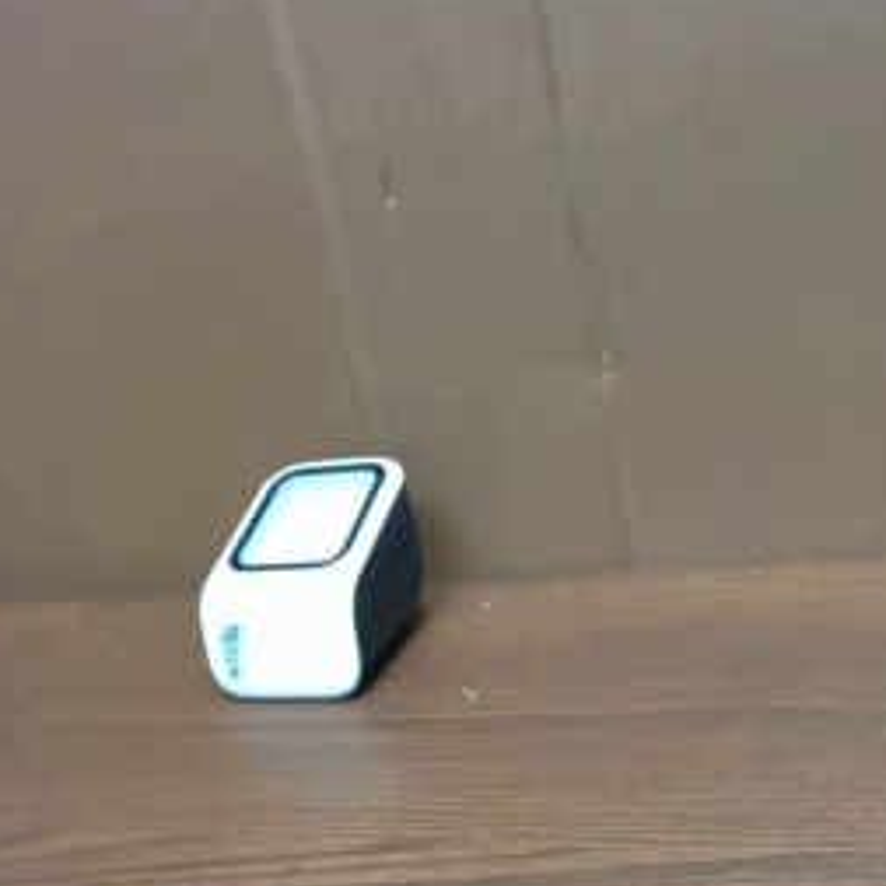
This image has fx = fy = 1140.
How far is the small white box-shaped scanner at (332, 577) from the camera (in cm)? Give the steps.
Real size ≈ 11.3 cm
Edges: (208, 577), (421, 577)
Size in the image = 421 - 208 = 213 px
Distance from the camera = focal length * real size / size in the image = 1140 * 11.3 / 213 = 60.5 cm
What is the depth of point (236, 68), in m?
0.607
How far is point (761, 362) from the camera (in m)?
0.594
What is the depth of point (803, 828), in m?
0.416
